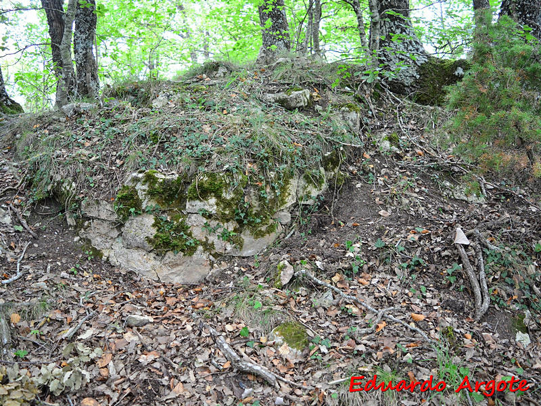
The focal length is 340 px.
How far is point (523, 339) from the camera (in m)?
3.652
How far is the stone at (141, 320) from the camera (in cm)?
393.4
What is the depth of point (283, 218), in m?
5.238
